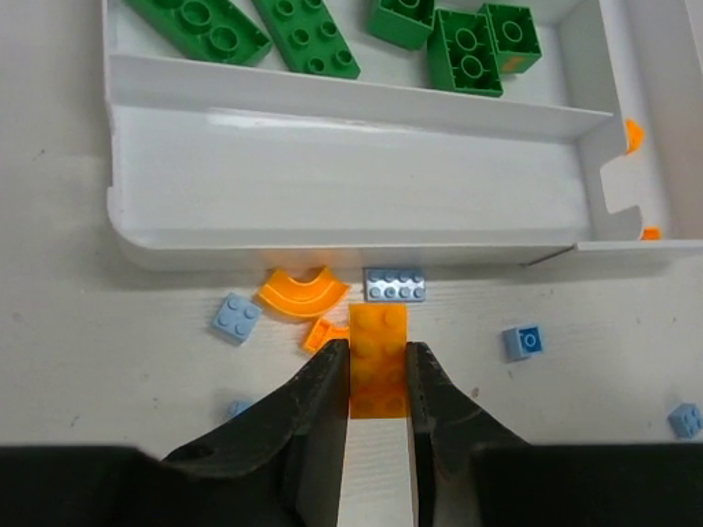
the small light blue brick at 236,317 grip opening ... 1.6 cm
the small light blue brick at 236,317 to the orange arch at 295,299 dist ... 2.8 cm
